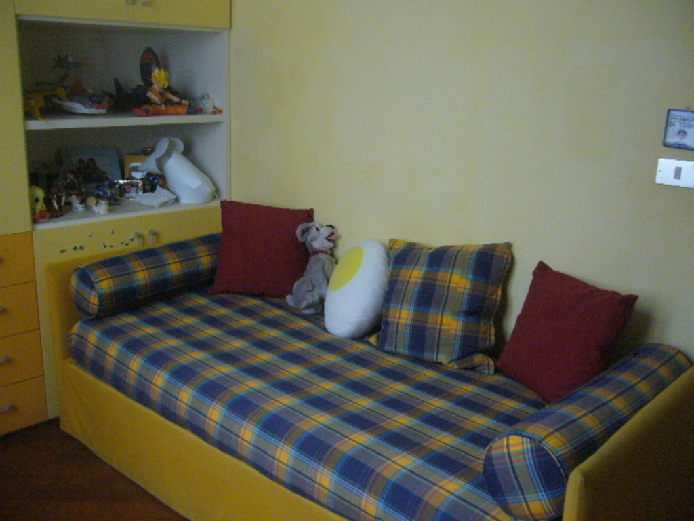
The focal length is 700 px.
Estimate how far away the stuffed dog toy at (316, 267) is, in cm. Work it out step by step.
Edge pixels: (319, 223), (306, 314)
Physical size ~ 35.9 cm
Size in the image = sqrt((319 - 306)**2 + (314 - 223)**2) = 92 px
Distance = focal length * physical size / size in the image = 700 * 35.9 / 92 = 273.2 cm
